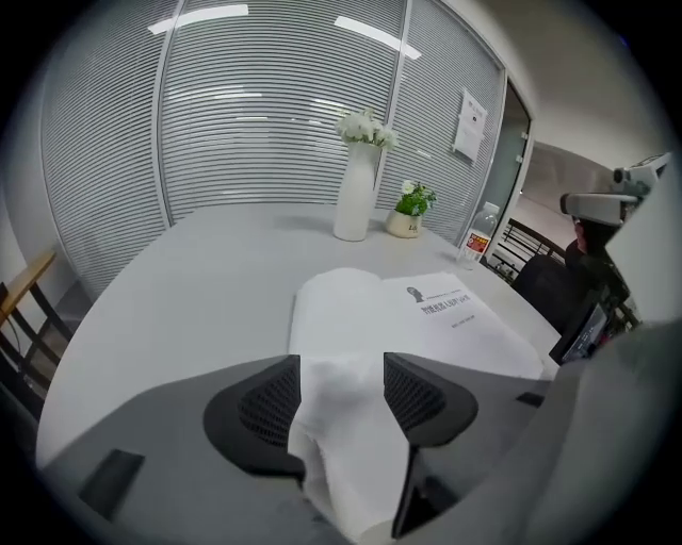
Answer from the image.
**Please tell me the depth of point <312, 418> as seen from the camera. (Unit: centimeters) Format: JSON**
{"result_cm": 10}

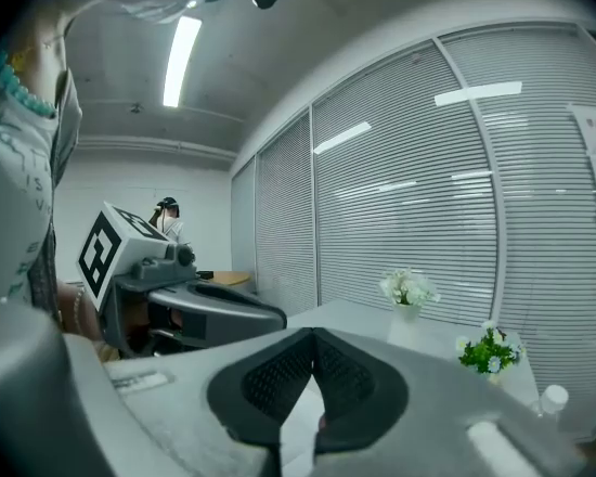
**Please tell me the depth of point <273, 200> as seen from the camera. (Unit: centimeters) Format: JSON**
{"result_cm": 178}

